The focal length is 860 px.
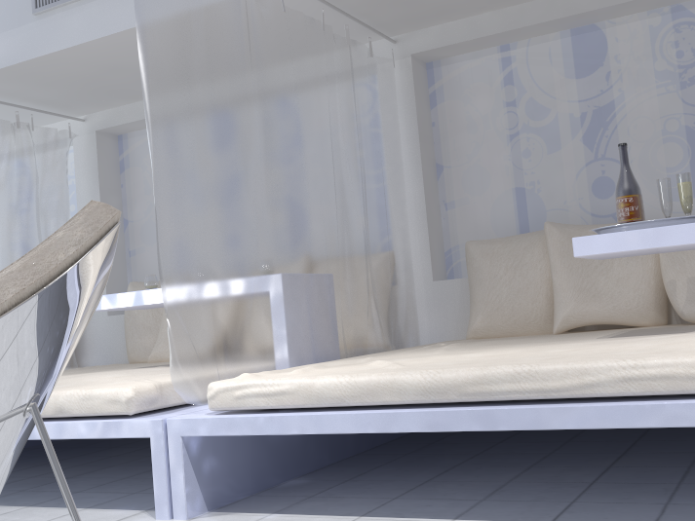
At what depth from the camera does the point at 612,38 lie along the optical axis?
165 inches

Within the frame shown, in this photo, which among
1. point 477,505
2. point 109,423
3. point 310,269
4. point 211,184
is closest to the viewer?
point 477,505

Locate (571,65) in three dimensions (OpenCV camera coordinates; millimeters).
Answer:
(1111, -966, 4274)

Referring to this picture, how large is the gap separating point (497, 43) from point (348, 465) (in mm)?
2336

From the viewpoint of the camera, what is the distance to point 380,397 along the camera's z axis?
2.31 meters

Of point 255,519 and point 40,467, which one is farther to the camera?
point 40,467

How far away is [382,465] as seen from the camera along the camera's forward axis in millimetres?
3220

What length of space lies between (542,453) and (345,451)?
78 cm

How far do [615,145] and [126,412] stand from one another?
8.77 feet

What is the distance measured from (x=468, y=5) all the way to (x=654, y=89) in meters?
0.97

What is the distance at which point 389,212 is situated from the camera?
13.9 feet

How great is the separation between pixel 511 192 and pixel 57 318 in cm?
346

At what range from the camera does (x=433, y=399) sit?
2238 mm

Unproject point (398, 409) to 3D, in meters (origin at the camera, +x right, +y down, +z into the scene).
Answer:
(0.13, 0.39, 2.29)

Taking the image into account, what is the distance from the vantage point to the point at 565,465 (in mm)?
2888

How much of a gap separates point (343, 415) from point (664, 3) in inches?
109

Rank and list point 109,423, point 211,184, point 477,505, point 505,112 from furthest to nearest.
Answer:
point 505,112
point 211,184
point 109,423
point 477,505

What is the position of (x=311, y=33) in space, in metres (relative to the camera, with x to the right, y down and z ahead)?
(-0.16, -0.98, 3.72)

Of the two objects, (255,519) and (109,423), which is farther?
(109,423)

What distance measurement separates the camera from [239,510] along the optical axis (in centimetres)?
264

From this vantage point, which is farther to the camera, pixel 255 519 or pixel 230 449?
pixel 230 449

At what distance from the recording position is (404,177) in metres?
4.41

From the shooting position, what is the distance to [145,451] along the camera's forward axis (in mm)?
4196
